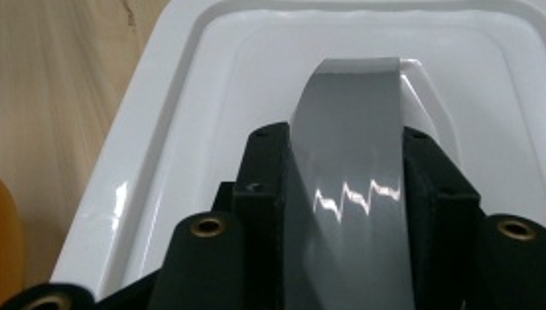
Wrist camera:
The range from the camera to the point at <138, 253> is 10.6cm.
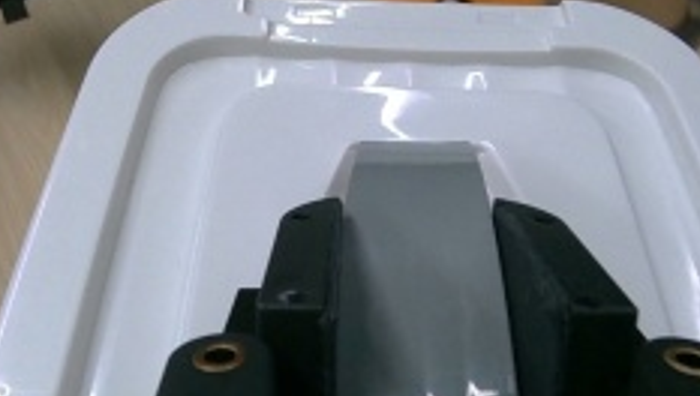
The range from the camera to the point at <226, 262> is 12.4cm.
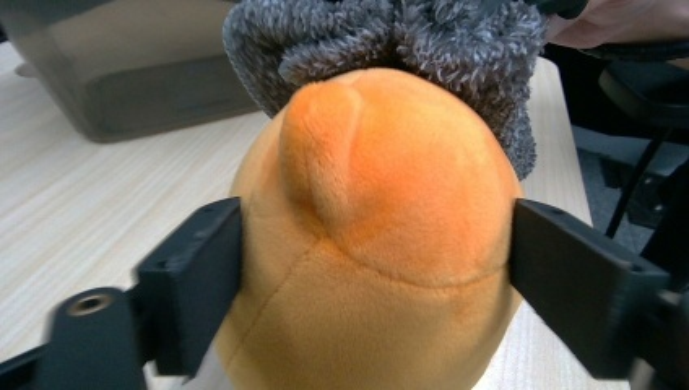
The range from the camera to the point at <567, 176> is 27.9cm.
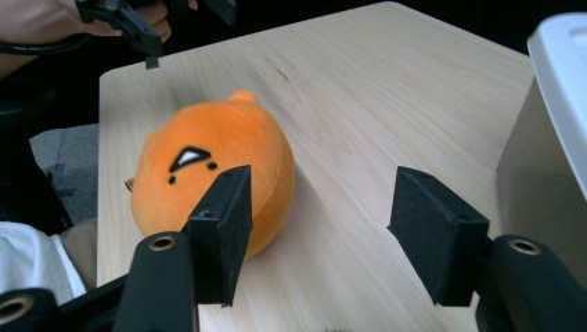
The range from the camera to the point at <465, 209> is 7.4cm.
